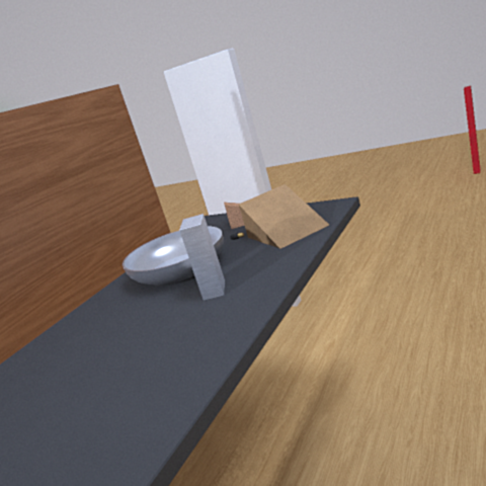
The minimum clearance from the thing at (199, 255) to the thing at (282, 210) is 165 millimetres.
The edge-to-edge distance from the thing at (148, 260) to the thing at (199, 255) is 27 millimetres.
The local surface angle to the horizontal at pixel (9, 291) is 90°.
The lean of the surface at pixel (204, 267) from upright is 0°.
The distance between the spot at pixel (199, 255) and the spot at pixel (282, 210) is 339 millimetres.
